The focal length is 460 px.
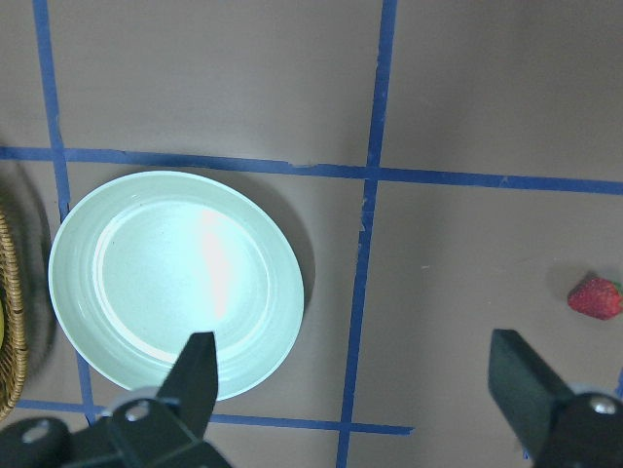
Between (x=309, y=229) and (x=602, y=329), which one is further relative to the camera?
(x=602, y=329)

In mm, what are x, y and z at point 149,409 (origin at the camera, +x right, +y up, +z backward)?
(-38, -39, -101)

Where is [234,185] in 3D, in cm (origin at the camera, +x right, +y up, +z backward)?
(-6.5, 3.6, -34.7)

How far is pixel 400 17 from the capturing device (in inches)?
12.11

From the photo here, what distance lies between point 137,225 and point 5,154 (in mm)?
113

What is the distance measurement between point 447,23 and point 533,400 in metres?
0.269

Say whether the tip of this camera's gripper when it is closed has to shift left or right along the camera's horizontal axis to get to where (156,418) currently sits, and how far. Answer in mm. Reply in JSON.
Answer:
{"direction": "left", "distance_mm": 46}

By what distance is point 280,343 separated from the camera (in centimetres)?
36.6

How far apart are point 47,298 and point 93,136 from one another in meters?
0.149

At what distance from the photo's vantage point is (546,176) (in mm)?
340

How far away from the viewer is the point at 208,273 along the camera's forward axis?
1.199 feet

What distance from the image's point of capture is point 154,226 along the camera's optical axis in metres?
0.353

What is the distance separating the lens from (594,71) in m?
0.316

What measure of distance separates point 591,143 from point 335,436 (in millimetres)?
326

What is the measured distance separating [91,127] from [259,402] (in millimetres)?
268

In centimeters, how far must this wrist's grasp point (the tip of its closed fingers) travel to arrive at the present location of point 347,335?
23.3

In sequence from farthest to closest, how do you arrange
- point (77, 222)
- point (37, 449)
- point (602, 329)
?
point (602, 329), point (77, 222), point (37, 449)

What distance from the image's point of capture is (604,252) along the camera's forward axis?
14.10 inches

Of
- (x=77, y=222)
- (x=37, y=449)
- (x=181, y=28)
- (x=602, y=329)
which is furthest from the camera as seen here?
(x=602, y=329)

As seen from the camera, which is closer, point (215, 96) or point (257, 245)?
point (215, 96)

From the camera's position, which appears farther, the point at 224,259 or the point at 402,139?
the point at 224,259

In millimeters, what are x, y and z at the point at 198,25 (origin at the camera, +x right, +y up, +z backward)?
(-83, 142, -312)

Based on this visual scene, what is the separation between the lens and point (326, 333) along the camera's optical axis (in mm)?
387

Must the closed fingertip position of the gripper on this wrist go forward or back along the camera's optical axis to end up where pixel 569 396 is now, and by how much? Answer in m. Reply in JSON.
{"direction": "back", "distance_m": 0.051}

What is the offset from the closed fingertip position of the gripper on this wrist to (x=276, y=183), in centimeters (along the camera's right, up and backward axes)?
(-4.3, 7.6, -18.7)

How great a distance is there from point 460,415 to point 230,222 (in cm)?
26.9

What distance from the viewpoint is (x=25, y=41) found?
318 millimetres
